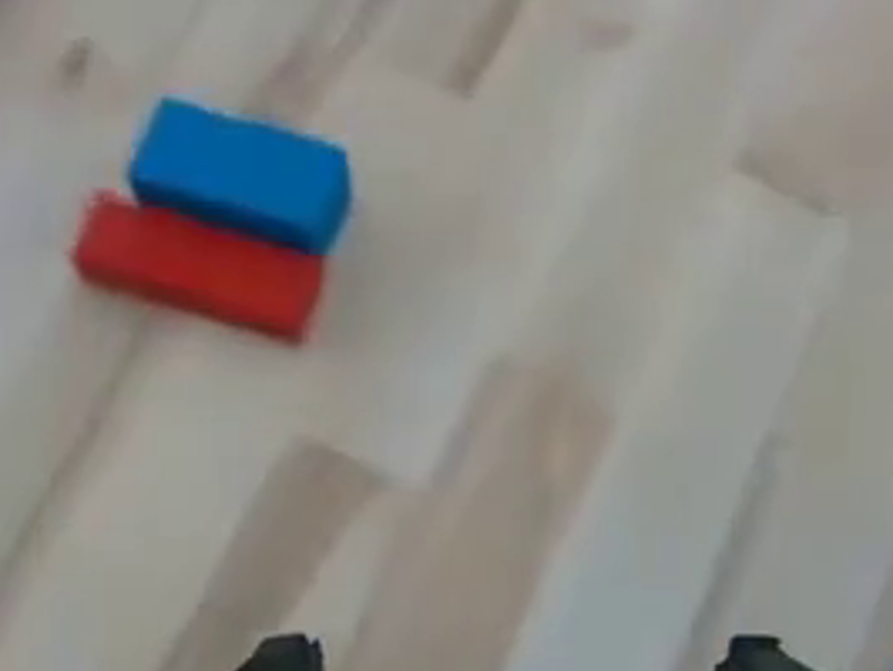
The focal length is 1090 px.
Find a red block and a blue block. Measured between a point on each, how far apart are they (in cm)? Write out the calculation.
Red block: at (149, 253), depth ≈ 32.8 cm
Blue block: at (229, 169), depth ≈ 32.0 cm
Difference in the image plane ≈ 3.4 cm
Depth difference = 32.8 - 32.0 = 0.8 cm
Total distance = √(difference in the image plane² + depth difference²) = √(3.4² + 0.8²) = 3.5 cm
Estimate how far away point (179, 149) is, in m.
0.32
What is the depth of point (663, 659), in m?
0.31
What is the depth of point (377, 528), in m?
0.32
